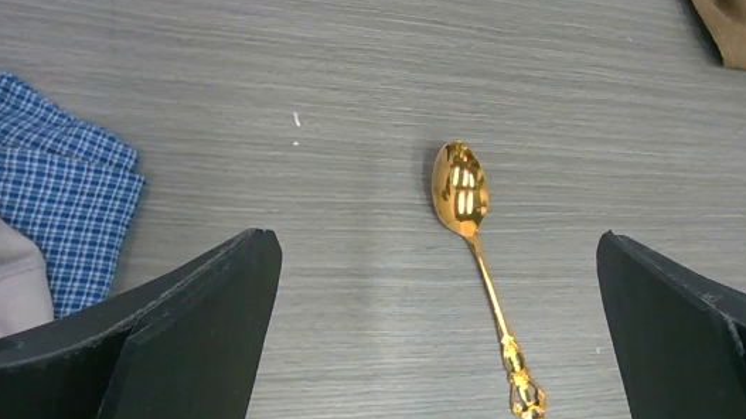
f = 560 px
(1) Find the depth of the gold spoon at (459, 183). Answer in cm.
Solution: 38.1 cm
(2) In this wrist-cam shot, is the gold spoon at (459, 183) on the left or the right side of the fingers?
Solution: Right
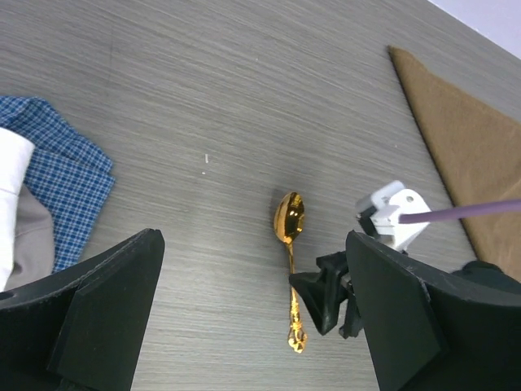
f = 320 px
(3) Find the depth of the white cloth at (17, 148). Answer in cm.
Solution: 26.4 cm
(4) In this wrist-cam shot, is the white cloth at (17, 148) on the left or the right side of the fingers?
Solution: Left
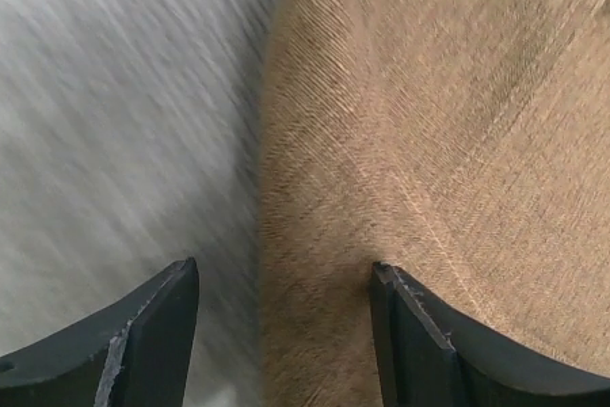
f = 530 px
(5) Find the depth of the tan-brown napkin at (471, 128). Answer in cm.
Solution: 19.7 cm
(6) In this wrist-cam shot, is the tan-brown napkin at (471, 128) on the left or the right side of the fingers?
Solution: Right
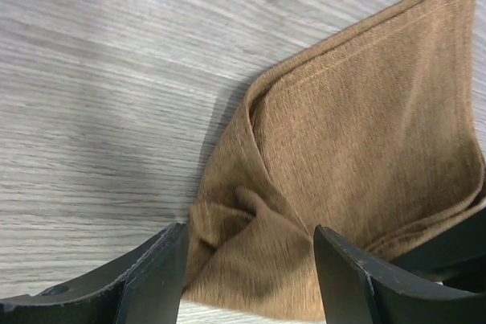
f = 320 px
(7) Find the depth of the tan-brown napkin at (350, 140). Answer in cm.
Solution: 19.6 cm
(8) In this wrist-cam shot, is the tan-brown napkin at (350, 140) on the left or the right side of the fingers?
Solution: Right
